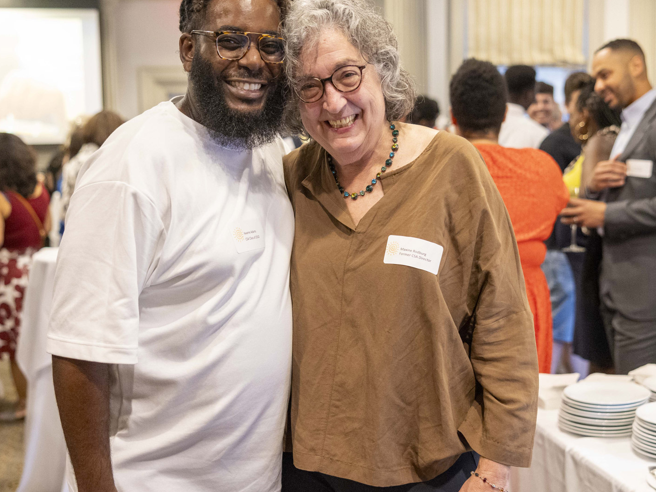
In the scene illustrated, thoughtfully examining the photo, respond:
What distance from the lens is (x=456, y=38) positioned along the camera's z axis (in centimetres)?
787

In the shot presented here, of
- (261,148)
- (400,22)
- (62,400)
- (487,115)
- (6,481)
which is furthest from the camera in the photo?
(400,22)

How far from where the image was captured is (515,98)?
456cm

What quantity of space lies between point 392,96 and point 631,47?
1.82 m

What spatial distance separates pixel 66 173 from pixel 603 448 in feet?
10.5

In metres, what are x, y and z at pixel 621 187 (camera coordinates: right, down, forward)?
(1.02, -0.20, 2.76)

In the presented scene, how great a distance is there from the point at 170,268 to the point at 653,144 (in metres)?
2.01

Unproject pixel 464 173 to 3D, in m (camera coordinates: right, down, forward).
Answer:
(0.22, -0.12, 1.29)

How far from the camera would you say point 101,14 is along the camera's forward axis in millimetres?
10055

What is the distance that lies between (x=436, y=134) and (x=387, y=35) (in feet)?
0.61

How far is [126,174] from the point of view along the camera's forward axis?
116 centimetres

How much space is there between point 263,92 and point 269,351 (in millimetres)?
418

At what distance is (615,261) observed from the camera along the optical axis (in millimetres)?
2766

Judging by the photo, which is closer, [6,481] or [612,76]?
[612,76]

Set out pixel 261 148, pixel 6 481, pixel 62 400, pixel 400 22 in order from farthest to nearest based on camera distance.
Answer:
pixel 400 22
pixel 6 481
pixel 261 148
pixel 62 400

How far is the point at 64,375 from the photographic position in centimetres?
116

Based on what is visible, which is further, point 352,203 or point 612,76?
point 612,76

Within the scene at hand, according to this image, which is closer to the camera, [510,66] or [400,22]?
[510,66]

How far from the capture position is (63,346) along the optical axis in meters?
1.14

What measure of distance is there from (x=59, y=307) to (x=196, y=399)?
0.81 ft

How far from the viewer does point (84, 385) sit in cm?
116

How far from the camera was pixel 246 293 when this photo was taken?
1.24m

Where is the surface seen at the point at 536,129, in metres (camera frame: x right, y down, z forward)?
(1.13, -0.63, 4.32)
